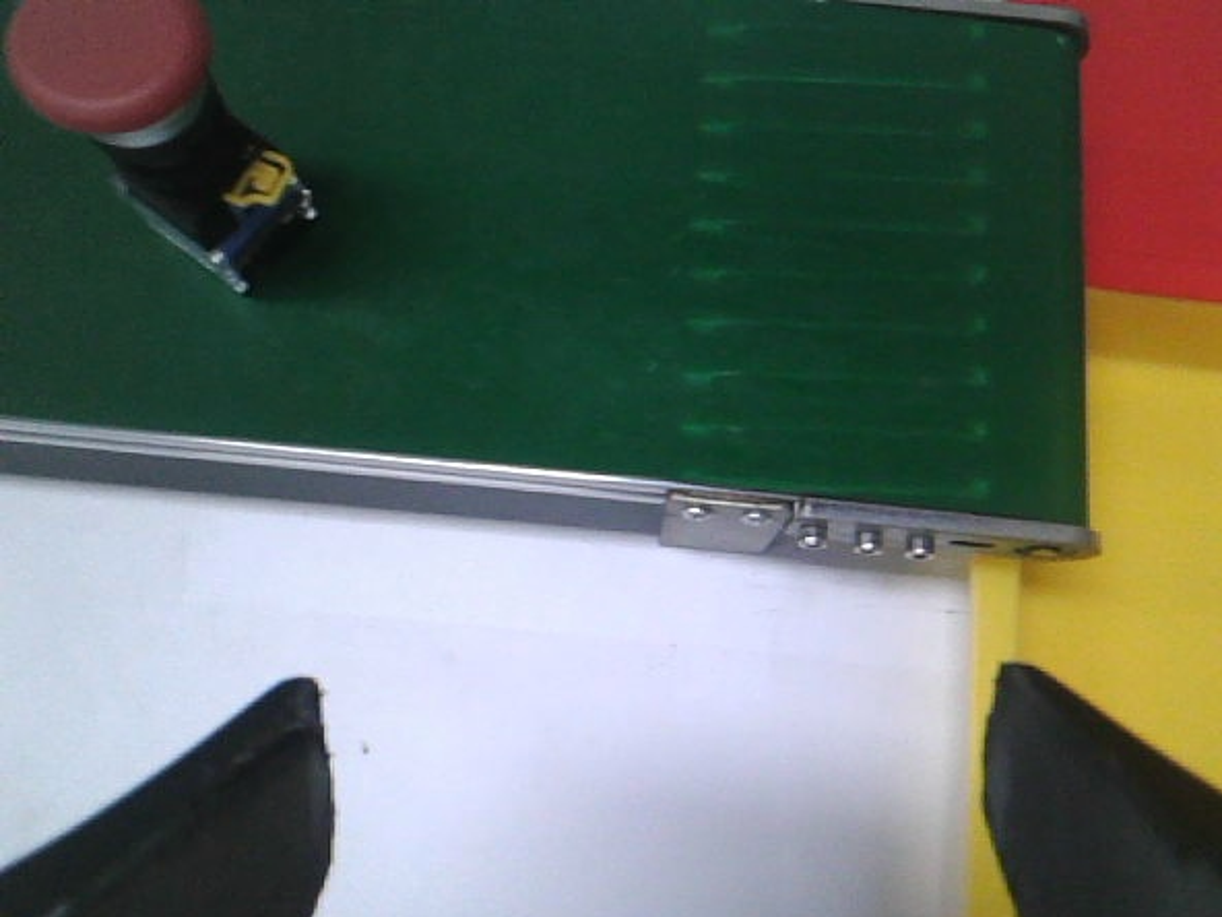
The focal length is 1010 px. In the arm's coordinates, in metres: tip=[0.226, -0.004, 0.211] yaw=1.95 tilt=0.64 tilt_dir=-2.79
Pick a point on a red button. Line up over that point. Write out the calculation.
Red button: pixel (104, 67)
Where the gripper would land: (662, 763)
Gap right in the picture: about -0.102 m
Gap up in the picture: about 0.125 m
Picture right, in the arm's axes = (cos(yaw), sin(yaw)) = (cos(1.95), sin(1.95)) = (-0.370, 0.929)
Picture up, in the arm's axes = (-sin(yaw), cos(yaw)) = (-0.929, -0.370)
Move = gap right * picture right + gap up * picture up = -0.102 * (-0.370, 0.929) + 0.125 * (-0.929, -0.370) = (-0.078, -0.141) m
Goal = tip + move = (0.226, -0.004) + (-0.078, -0.141) = (0.148, -0.145) m
Distance to move = sqrt((-0.078)^2 + (-0.141)^2) = 0.161 m
Lined up already (within 0.02 m)? 0.161 >= 0.02, so no
